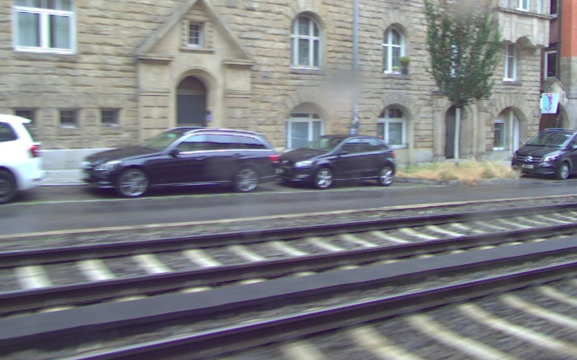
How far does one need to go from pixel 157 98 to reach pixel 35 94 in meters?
3.58

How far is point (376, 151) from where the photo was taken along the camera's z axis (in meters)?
15.6

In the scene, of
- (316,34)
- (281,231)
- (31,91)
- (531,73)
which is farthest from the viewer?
(531,73)

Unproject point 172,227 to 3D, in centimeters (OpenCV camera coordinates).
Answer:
(-168, 66, 741)

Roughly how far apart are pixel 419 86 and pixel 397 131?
209 centimetres

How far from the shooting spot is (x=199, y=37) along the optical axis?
16.7 metres

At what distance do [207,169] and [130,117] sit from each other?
4931mm

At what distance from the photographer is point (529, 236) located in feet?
25.7

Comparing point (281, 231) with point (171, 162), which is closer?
point (281, 231)

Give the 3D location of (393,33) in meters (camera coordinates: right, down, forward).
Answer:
(4.56, -6.19, 22.83)

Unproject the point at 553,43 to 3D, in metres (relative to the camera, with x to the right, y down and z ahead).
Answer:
(14.90, -7.48, 30.32)

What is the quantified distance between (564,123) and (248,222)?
27.6m

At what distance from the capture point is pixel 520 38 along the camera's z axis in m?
26.7

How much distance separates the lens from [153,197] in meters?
10.6

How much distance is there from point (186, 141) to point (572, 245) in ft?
27.9

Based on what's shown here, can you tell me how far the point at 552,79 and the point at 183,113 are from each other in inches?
851

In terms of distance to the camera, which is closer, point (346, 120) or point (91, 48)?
point (91, 48)

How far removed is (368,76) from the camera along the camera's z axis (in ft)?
69.6

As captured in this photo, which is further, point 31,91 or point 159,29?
point 159,29

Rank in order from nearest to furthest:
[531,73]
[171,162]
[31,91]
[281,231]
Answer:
[281,231]
[171,162]
[31,91]
[531,73]

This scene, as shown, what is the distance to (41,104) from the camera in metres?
13.9

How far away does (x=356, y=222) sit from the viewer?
28.0 ft

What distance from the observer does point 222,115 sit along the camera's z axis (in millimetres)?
17257
